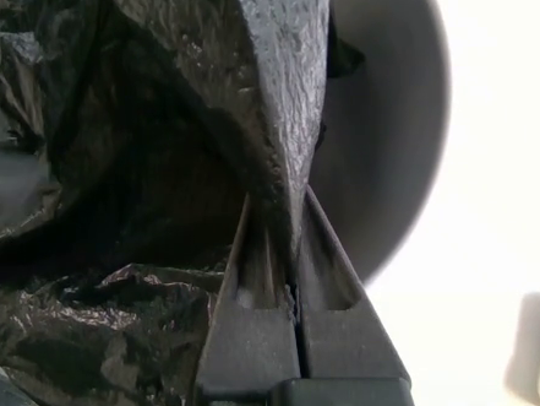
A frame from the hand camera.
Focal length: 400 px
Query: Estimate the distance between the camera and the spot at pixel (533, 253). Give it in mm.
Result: ~406 mm.
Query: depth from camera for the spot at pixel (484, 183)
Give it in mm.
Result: ~412 mm.
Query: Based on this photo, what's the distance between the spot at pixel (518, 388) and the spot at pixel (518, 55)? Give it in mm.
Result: ~332 mm.
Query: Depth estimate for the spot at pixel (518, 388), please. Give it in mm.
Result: ~386 mm.
